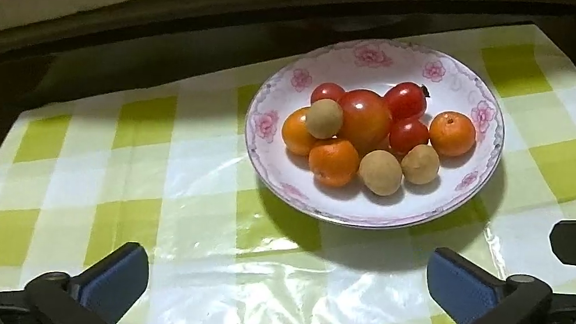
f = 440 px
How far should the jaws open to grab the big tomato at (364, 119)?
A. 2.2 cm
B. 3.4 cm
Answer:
B
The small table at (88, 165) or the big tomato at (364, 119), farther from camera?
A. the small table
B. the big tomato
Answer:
A
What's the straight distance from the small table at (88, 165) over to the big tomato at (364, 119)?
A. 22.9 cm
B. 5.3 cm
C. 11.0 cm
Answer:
A
